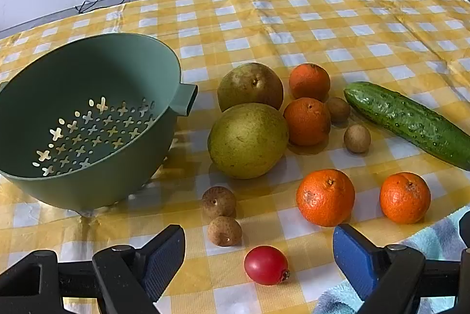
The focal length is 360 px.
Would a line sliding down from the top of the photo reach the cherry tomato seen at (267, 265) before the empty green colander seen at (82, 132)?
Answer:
No
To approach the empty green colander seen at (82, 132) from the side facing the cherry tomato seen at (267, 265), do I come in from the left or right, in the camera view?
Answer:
Right
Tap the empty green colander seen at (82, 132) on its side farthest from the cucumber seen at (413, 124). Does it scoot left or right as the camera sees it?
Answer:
Right
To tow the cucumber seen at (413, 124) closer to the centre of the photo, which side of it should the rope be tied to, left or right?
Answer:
Left
